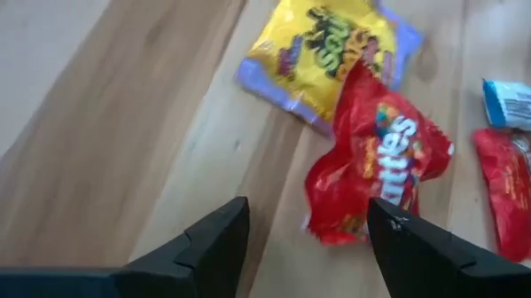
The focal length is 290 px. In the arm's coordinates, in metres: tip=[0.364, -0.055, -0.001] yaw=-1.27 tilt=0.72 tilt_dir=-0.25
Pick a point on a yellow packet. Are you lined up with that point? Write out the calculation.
Yellow packet: pixel (322, 34)
Where the gripper would land if lowered vertically: (312, 212)
Error right in the image ≈ 0.005 m
Error up in the image ≈ 0.078 m
Image right, in the arm's axes = (cos(yaw), sin(yaw)) = (cos(-1.27), sin(-1.27)) = (0.296, -0.955)
Image up, in the arm's axes = (-sin(yaw), cos(yaw)) = (0.955, 0.296)
Move = error right × image right + error up × image up = 0.005 × (0.296, -0.955) + 0.078 × (0.955, 0.296) = (0.076, 0.018) m
Goal = tip + move = (0.364, -0.055) + (0.076, 0.018) = (0.440, -0.037) m
Distance to move = √(0.076² + 0.018²) = 0.078 m
Lined up (within 0.02 m)? 0.078 ≥ 0.02, so no
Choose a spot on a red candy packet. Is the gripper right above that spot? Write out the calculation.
Red candy packet: pixel (512, 172)
Where the gripper would land if lowered vertically: (312, 212)
Error right in the image ≈ 0.140 m
Error up in the image ≈ 0.028 m
Image right, in the arm's axes = (cos(yaw), sin(yaw)) = (cos(-1.27), sin(-1.27)) = (0.296, -0.955)
Image up, in the arm's axes = (-sin(yaw), cos(yaw)) = (0.955, 0.296)
Move = error right × image right + error up × image up = 0.140 × (0.296, -0.955) + 0.028 × (0.955, 0.296) = (0.068, -0.125) m
Goal = tip + move = (0.364, -0.055) + (0.068, -0.125) = (0.432, -0.180) m
Distance to move = √(0.068² + (-0.125)²) = 0.142 m
Lined up (within 0.02 m)? 0.142 ≥ 0.02, so no
